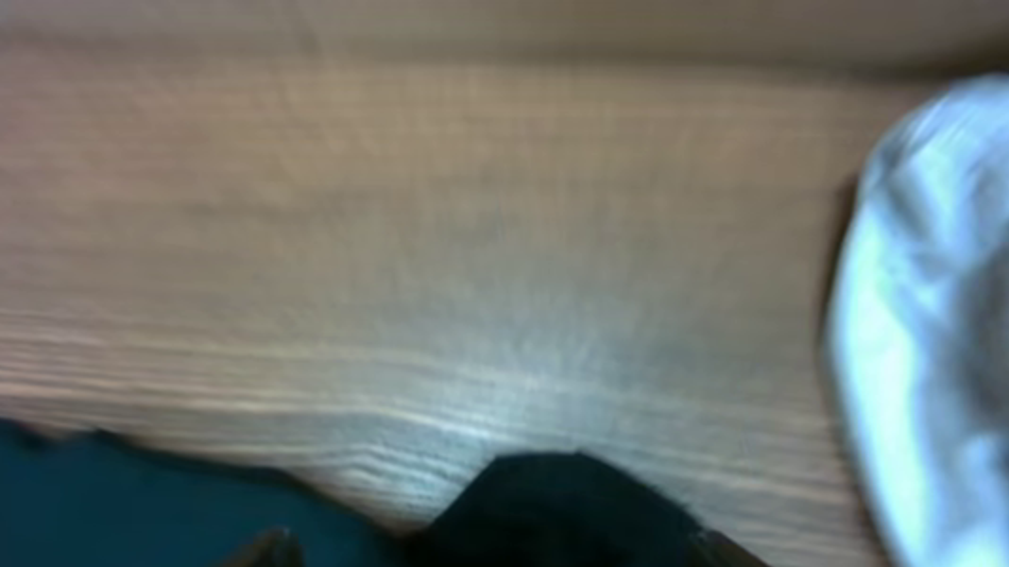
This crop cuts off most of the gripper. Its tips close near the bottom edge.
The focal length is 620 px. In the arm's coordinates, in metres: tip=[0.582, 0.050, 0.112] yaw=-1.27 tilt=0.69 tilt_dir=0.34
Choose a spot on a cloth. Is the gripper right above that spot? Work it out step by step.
Cloth: pixel (962, 320)
Going straight down, the gripper lands at: (501, 532)
Offset right in the image ≈ 0.137 m
Offset up in the image ≈ 0.061 m
Image right, in the arm's axes = (cos(yaw), sin(yaw)) = (cos(-1.27), sin(-1.27)) = (0.296, -0.955)
Image up, in the arm's axes = (-sin(yaw), cos(yaw)) = (0.955, 0.296)
Move = offset right × image right + offset up × image up = 0.137 × (0.296, -0.955) + 0.061 × (0.955, 0.296) = (0.099, -0.113) m
Goal = tip + move = (0.582, 0.050) + (0.099, -0.113) = (0.681, -0.063) m
Distance to move = √(0.099² + (-0.113)²) = 0.150 m
Lined up (within 0.02 m)? 0.150 ≥ 0.02, so no
